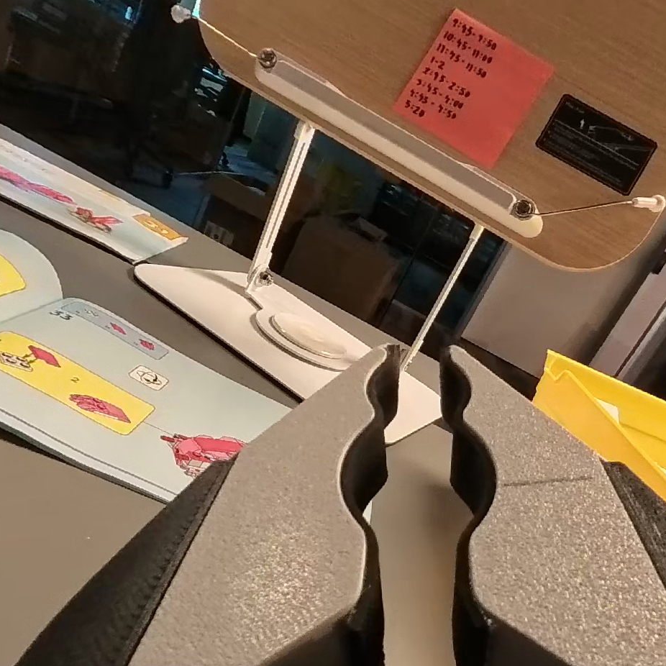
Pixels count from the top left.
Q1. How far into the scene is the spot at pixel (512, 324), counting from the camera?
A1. About 406.3 centimeters

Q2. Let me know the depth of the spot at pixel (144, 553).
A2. About 8.1 centimeters

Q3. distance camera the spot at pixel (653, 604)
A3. About 6.3 centimeters

